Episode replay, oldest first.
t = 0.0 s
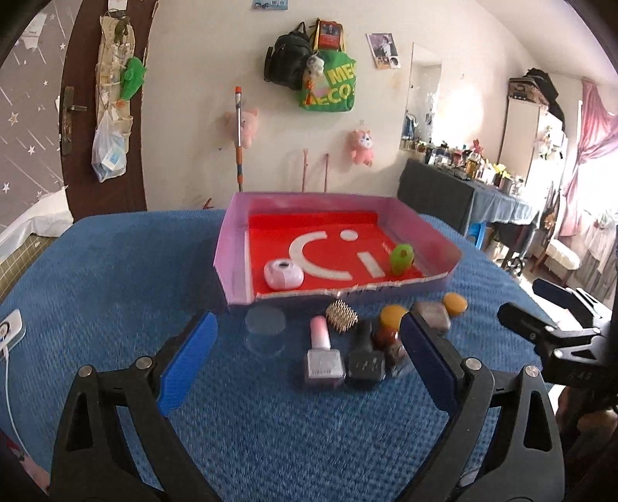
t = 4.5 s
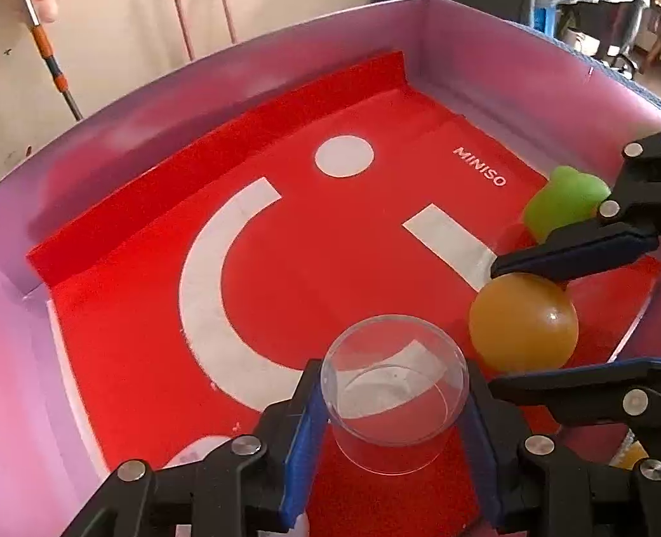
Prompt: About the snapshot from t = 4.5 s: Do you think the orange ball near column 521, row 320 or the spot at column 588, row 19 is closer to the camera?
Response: the orange ball near column 521, row 320

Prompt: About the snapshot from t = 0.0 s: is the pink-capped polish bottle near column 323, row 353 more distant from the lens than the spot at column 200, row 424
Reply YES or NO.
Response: YES

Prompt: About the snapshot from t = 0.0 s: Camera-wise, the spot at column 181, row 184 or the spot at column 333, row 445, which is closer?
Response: the spot at column 333, row 445

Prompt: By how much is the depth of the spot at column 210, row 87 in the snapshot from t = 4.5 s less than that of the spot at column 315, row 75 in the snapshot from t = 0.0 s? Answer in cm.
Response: 82.6 cm

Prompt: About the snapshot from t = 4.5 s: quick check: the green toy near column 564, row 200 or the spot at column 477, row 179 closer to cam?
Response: the green toy near column 564, row 200

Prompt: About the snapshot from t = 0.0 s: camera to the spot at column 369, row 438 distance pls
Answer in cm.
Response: roughly 13.8 cm

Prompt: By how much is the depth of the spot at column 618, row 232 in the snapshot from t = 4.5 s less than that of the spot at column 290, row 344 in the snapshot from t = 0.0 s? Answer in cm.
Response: 12.5 cm

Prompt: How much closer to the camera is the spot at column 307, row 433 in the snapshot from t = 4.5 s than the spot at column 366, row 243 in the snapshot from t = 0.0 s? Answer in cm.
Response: 32.4 cm

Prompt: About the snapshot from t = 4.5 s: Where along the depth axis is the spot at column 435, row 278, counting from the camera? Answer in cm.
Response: roughly 16.2 cm

